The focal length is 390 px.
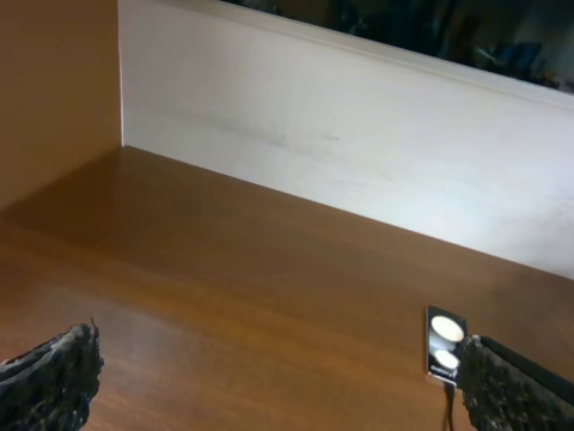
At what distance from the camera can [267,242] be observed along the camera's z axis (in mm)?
778

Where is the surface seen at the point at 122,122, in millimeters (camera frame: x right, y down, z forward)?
(-415, -234, 980)

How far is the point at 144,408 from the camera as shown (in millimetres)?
437

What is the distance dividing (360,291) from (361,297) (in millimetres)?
15

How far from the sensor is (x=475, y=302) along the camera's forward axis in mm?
761

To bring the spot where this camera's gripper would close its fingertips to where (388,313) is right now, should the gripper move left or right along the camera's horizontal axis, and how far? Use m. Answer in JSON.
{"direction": "right", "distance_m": 0.177}

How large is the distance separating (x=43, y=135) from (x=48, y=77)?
0.352 feet

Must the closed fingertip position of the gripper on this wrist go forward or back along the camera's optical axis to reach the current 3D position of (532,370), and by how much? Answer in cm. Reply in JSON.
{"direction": "back", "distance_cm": 2.1}

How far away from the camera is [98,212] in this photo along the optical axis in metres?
0.734

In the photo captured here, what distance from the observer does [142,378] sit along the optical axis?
0.468m

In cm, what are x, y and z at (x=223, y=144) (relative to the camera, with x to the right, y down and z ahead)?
(-15.7, -17.5, 95.7)

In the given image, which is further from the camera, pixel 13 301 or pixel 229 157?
pixel 229 157

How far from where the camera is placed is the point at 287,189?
3.208ft

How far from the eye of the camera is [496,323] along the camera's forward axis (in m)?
0.716

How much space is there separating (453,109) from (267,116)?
40.8 centimetres

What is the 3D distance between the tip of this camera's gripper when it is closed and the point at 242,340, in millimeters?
483

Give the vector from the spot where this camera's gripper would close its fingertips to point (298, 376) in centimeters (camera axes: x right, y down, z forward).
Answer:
(1.6, 18.3, 42.6)

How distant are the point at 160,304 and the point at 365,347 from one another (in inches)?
12.43

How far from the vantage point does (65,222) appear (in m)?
0.686

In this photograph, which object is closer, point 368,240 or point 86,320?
point 86,320

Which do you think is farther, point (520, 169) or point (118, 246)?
point (520, 169)

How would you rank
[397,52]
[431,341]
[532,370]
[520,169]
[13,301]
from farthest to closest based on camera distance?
[520,169] > [397,52] > [431,341] > [13,301] > [532,370]

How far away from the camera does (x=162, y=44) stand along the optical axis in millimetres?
873

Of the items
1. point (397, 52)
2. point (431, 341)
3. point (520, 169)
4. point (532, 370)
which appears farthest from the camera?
point (520, 169)

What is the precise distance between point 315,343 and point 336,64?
0.569 meters

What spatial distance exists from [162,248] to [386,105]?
55.0 cm

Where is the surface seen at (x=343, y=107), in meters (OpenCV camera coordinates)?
(0.126, -0.240, 0.860)
